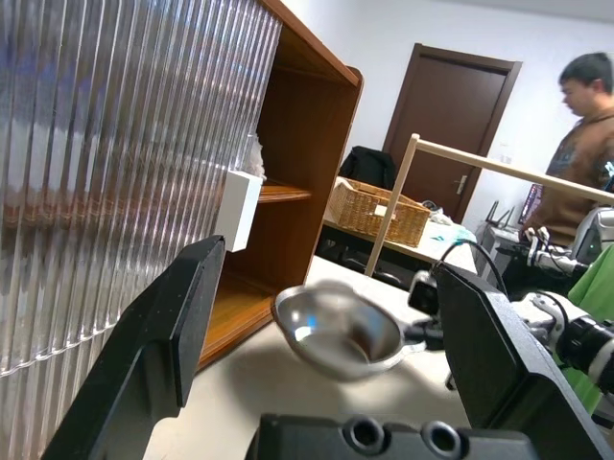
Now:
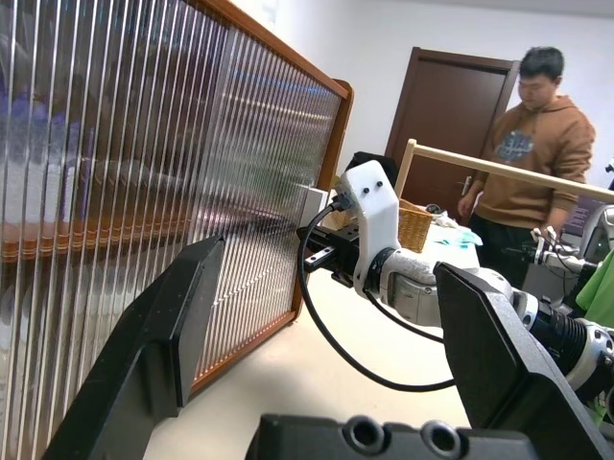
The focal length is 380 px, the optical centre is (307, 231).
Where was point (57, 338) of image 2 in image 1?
[54, 310]
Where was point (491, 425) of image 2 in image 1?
on the gripper
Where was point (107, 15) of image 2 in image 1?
out of view
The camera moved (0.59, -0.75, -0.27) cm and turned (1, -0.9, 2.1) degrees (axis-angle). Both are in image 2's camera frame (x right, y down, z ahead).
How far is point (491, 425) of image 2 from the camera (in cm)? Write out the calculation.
Match in image 1: it moves with the camera, so can't triangulate
Depth by eye ≈ 8.0 cm
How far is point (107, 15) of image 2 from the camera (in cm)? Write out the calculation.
Match in image 1: out of view, so can't triangulate
Depth by eye ≈ 15.8 cm
